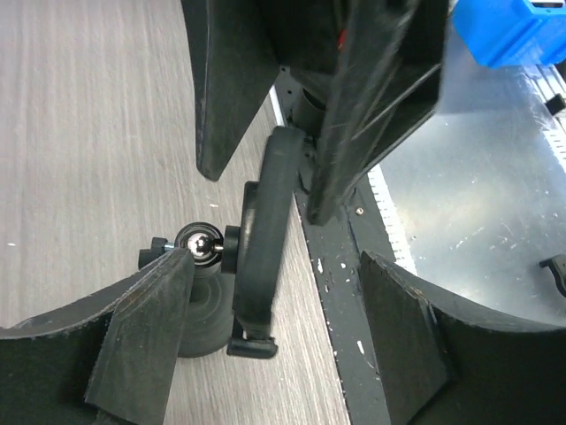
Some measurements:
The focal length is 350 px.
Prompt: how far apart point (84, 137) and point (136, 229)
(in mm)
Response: 126

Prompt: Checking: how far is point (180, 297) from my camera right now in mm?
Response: 132

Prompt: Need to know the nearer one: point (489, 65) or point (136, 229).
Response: point (136, 229)

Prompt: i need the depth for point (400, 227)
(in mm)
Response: 438

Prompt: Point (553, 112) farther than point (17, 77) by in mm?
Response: 209

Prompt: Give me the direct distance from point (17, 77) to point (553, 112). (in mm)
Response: 807

